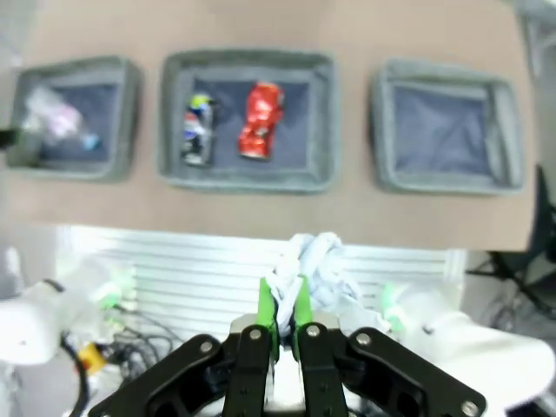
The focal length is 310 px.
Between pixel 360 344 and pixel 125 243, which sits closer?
pixel 360 344

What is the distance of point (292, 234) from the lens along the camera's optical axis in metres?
0.558

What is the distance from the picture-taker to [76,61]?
454mm

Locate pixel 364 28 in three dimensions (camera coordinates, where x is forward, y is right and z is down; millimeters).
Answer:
(523, 171, -364)

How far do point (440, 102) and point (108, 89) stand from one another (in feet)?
2.121

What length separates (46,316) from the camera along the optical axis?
0.407 m

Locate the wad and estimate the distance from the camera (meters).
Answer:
(314, 263), 0.139 meters

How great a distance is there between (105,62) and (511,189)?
2.534 ft

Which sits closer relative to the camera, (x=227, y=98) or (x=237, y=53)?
(x=237, y=53)

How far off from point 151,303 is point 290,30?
677 mm

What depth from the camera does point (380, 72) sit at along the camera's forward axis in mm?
466

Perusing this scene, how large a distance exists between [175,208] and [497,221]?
645 millimetres

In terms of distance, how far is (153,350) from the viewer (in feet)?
2.341

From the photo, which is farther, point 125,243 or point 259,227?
point 125,243

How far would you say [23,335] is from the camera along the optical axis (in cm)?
34.1

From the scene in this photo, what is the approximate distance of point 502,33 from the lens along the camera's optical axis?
1.688ft

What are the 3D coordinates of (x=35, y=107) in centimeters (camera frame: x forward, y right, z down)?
(45.8, -46.4, -21.0)

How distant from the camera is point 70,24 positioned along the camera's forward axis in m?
0.519
